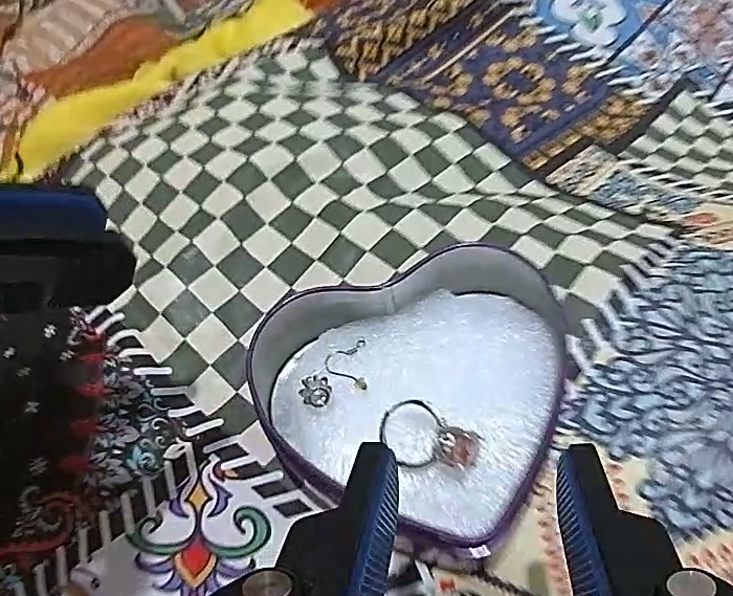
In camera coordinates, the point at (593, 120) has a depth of 0.344 m.
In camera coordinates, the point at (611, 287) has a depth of 0.225 m.
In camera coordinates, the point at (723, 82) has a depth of 0.368 m.
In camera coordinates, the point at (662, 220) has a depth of 0.271 m.
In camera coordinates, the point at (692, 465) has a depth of 0.183 m.
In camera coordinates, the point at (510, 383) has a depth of 0.190 m.
